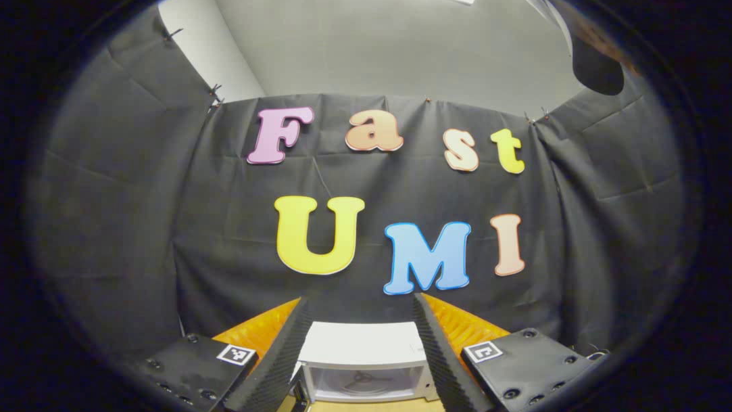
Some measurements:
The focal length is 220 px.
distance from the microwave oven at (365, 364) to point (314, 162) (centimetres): 82.5
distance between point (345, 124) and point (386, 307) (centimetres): 89.4
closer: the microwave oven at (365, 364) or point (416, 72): microwave oven at (365, 364)
